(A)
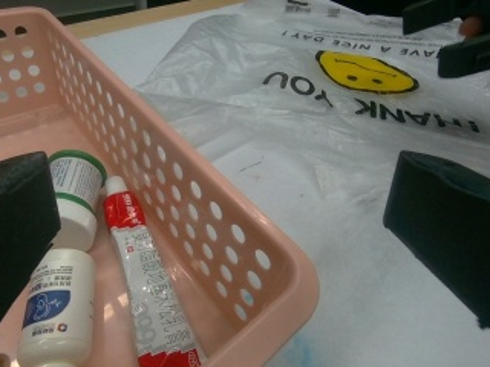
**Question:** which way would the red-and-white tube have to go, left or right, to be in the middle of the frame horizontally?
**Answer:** Right.

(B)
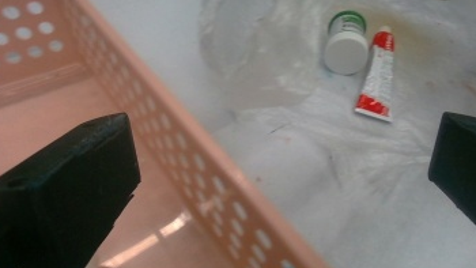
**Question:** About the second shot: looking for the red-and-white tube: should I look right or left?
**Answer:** Right.

